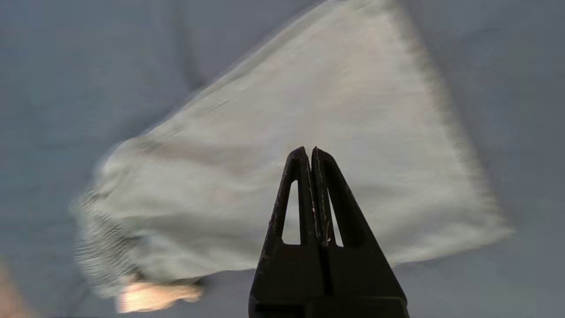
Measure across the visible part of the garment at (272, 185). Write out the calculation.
Actual span ~ 54.5 cm
Opposite edges: (85, 273), (446, 105)
Span in the image = sqrt((446 - 85)**2 + (273 - 105)**2) = 398 px
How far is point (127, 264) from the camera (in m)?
0.395
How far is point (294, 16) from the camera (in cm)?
32.6
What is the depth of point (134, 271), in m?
0.397
